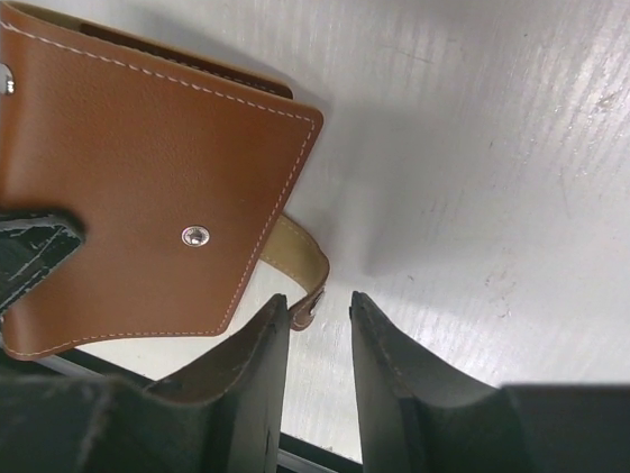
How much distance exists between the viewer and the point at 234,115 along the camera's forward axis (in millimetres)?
120

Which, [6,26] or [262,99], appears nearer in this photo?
[6,26]

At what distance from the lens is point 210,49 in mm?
144

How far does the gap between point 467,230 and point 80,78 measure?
0.12 meters

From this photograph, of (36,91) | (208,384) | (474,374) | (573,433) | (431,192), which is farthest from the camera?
(474,374)

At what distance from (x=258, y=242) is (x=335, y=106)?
51 millimetres

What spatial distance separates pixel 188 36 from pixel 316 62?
0.142ft

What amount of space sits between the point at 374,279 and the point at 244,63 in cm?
8.5

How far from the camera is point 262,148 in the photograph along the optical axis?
0.13m

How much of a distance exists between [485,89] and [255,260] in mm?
91

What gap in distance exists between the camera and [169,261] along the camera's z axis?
0.469 feet

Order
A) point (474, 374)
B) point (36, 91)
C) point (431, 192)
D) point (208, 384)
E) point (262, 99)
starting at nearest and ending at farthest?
point (208, 384)
point (36, 91)
point (262, 99)
point (431, 192)
point (474, 374)

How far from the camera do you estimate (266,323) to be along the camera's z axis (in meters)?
0.11

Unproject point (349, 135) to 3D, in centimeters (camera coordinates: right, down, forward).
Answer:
(1.1, -3.2, 14.2)

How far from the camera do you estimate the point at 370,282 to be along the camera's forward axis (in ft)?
0.53

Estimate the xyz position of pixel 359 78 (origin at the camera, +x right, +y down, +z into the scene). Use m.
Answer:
(0.014, -0.048, 0.134)

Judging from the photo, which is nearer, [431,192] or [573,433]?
[573,433]

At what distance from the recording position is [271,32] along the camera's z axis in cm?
13.6

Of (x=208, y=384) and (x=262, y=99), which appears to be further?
(x=262, y=99)

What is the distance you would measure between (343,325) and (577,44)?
11.8 centimetres

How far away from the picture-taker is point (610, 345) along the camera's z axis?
146 mm

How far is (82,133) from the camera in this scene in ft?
0.36

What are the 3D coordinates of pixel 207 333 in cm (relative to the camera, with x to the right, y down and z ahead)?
(-4.2, 3.8, 17.1)
